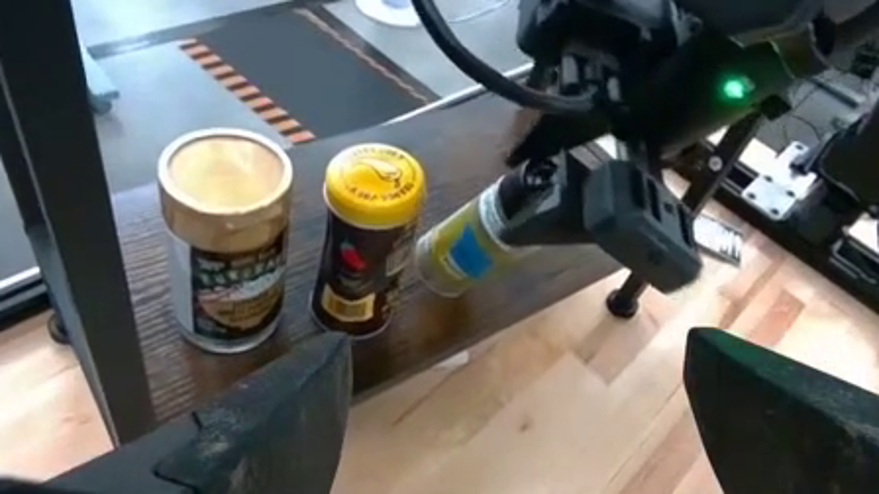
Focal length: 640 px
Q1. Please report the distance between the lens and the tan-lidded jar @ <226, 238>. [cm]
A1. 29.0 cm

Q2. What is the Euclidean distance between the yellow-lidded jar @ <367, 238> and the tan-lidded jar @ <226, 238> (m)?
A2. 0.067 m

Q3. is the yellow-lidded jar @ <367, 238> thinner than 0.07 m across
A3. Yes

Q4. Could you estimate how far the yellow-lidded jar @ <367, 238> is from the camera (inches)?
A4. 12.5 in

